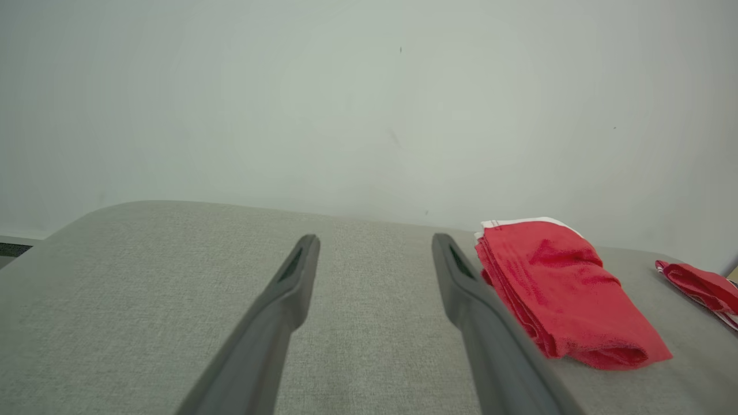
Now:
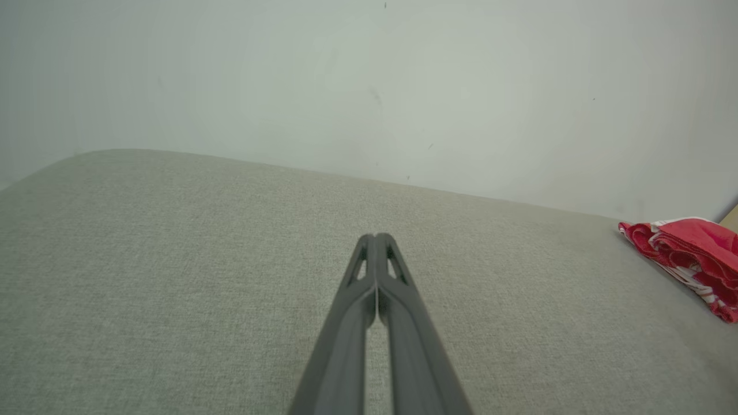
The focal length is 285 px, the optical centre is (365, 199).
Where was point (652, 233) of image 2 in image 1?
[690, 275]
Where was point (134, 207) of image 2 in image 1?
[157, 272]
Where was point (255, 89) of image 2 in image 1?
[273, 132]
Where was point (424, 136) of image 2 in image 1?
[442, 171]
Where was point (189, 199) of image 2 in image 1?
[211, 261]
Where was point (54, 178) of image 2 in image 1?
[78, 239]
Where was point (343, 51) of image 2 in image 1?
[359, 92]
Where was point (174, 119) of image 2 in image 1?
[195, 163]
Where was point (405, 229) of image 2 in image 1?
[434, 287]
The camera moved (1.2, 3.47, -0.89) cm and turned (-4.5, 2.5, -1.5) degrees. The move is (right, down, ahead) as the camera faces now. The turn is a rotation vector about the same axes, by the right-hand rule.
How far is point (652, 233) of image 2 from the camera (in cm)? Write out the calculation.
In image 1: (690, 275)
Lens distortion: too large to triangulate
Depth by eye: about 39.1 cm
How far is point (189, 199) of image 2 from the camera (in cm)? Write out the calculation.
In image 1: (211, 261)
Lens distortion: small
With the camera's turn undone = (211, 261) rotated by (4.5, -2.5, 1.5) degrees = (195, 235)
Parallax in y = 235 - 199 = 36 px
Pixels from centre = 235 - 199 = 36 px
Depth = (focal length * move down - pixels from centre * move ahead) / parallax = (285 * 3.47 - 36 * (-0.89)) / 36 = (988.95 - (-32.04)) / 36 = 1020.99 / 36 = 28.4 cm
